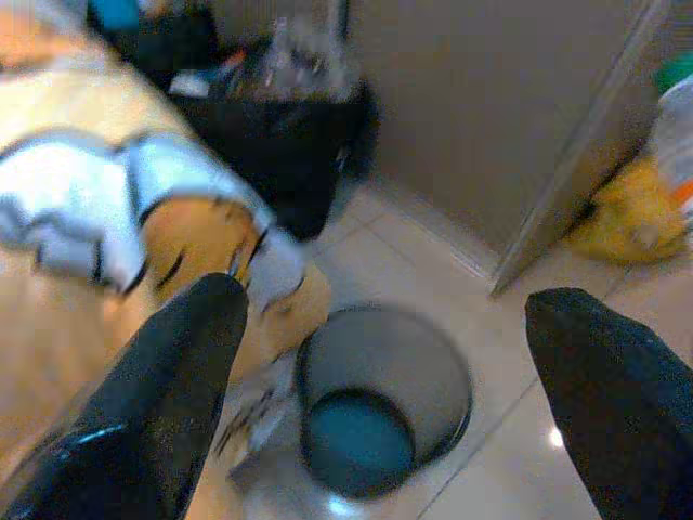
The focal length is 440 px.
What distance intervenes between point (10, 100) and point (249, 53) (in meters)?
0.83

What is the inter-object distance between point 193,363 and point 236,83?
3.227 ft

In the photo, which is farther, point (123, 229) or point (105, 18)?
point (105, 18)

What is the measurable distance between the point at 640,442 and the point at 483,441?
0.82 metres

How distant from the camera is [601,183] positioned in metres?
1.04

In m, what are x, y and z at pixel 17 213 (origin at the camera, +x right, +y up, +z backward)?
(-0.176, 0.025, -0.229)

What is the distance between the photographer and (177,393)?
0.215 ft

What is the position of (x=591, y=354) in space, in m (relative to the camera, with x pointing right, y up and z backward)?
(0.043, -0.017, -0.078)

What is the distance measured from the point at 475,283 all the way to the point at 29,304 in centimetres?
89.0

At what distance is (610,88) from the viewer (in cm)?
69.7

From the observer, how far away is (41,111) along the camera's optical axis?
0.864ft

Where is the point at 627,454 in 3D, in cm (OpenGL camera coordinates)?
(4.4, -3.1, -6.9)

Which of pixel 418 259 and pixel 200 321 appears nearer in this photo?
pixel 200 321

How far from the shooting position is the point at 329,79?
905 mm

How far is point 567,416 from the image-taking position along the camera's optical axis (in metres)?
0.09

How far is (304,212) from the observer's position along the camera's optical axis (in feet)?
3.32

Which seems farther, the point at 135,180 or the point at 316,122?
the point at 316,122

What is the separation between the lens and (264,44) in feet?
3.26

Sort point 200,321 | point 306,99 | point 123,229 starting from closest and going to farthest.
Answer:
point 200,321 < point 123,229 < point 306,99

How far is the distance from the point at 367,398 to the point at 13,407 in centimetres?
60.1

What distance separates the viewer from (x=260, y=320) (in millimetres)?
374

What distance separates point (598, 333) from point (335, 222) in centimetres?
101.9

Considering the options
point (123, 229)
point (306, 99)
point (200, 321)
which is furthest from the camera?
point (306, 99)
